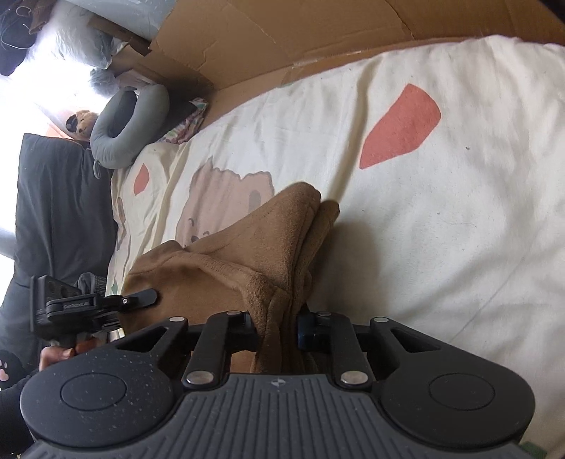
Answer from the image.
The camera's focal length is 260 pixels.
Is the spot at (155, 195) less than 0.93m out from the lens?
yes

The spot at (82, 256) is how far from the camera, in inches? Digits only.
25.5

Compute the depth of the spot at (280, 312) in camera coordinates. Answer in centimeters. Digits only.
11.2

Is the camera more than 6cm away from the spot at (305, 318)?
yes

